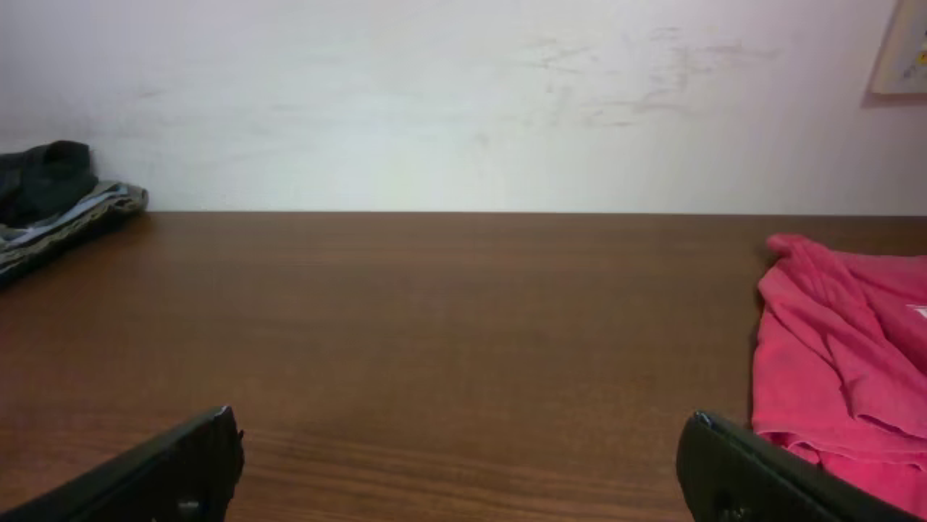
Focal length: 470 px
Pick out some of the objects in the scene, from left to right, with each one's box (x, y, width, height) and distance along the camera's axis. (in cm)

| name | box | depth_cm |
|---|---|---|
| dark folded clothing | [0, 141, 97, 85] | 58.9 |
| pink cloth | [752, 235, 175, 283] | 34.3 |

